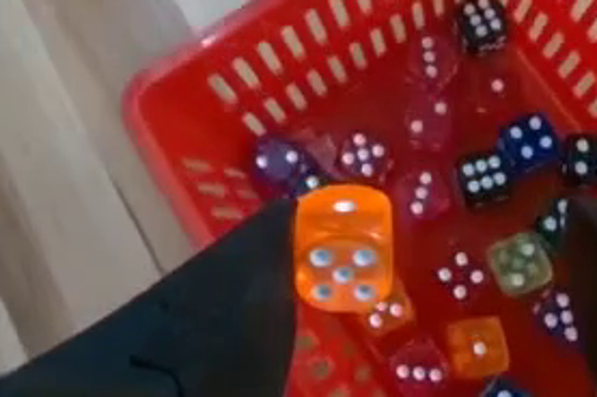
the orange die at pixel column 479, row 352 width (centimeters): 1.5
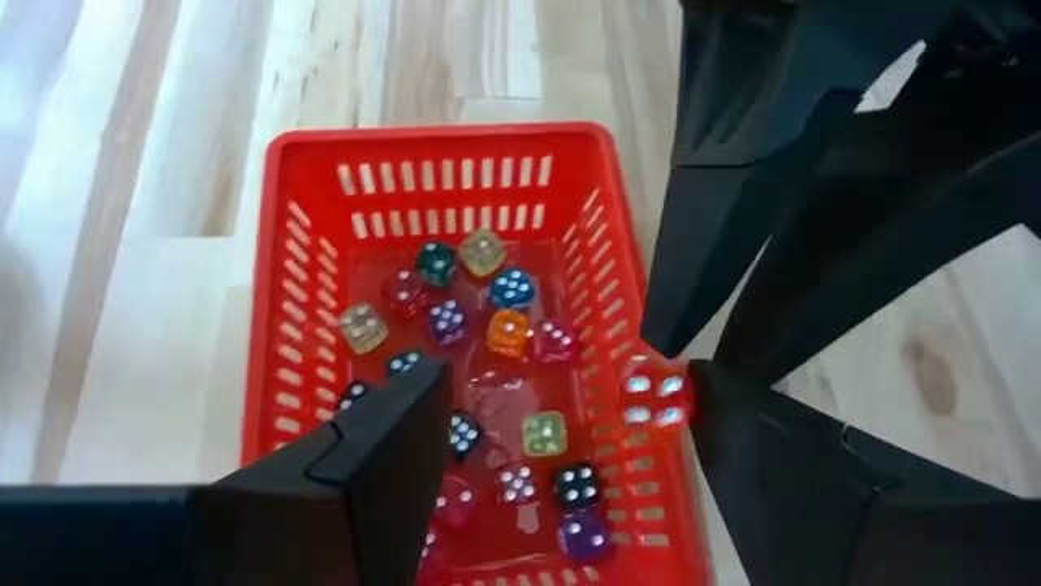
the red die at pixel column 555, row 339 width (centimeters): 1.6
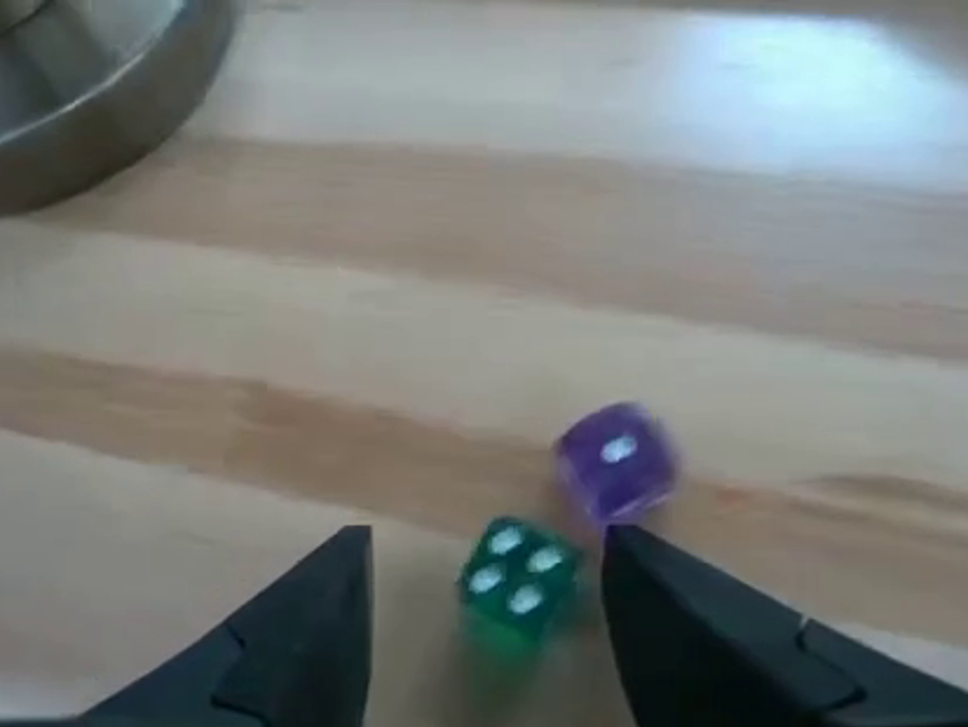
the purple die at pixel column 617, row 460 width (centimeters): 1.6
